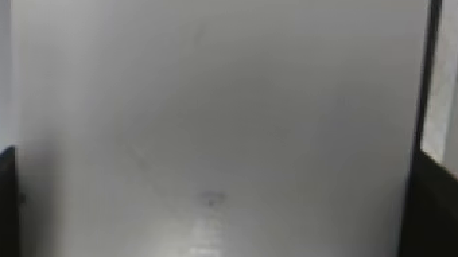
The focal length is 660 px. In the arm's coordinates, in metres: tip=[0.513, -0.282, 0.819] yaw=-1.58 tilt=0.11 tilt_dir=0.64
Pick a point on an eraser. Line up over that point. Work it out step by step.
Eraser: pixel (216, 88)
Going straight down, the gripper lands at: (205, 188)
Error right in the image: about 0.003 m
Error up in the image: about 0.027 m
Image right, in the arm's axes = (cos(yaw), sin(yaw)) = (cos(-1.58), sin(-1.58)) = (-0.009, -1.000)
Image up, in the arm's axes = (-sin(yaw), cos(yaw)) = (1.000, -0.009)
Move = error right * image right + error up * image up = 0.003 * (-0.009, -1.000) + 0.027 * (1.000, -0.009) = (0.027, -0.003) m
Goal = tip + move = (0.513, -0.282) + (0.027, -0.003) = (0.540, -0.285) m
Distance to move = sqrt(0.027^2 + (-0.003)^2) = 0.027 m
Lined up already (within 0.02 m)? 0.027 >= 0.02, so no
